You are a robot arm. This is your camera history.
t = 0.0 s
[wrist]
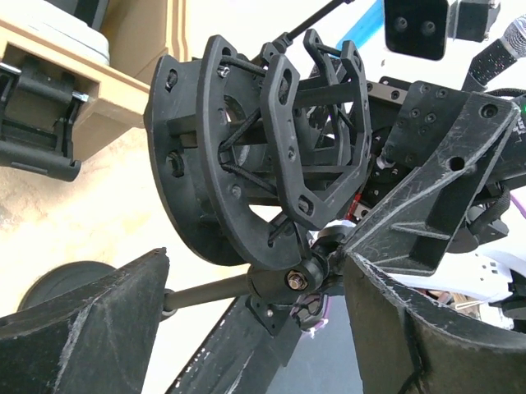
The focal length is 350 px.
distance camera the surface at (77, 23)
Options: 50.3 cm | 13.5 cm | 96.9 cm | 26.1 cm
26.1 cm
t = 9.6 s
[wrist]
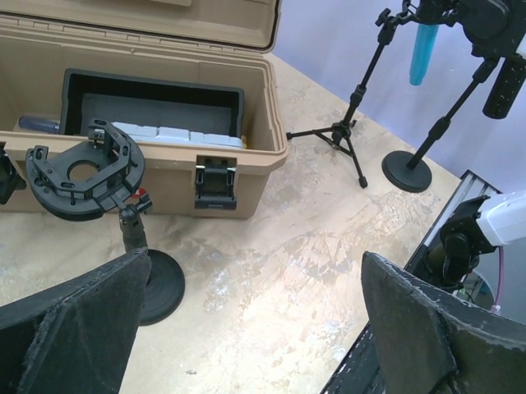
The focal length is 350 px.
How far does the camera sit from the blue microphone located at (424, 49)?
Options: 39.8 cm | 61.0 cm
61.0 cm
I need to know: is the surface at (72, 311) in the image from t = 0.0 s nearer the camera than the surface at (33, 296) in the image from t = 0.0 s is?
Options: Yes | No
Yes
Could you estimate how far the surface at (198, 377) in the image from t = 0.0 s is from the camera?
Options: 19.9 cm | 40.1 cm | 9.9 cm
40.1 cm
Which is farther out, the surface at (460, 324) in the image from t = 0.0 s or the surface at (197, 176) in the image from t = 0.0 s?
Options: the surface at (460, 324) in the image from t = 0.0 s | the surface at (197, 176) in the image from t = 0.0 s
the surface at (197, 176) in the image from t = 0.0 s
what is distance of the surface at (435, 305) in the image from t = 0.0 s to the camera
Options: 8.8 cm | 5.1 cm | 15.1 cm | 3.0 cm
8.8 cm
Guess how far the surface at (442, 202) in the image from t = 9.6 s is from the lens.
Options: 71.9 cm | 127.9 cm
71.9 cm
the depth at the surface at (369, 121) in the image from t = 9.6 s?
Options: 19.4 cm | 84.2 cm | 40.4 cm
84.2 cm
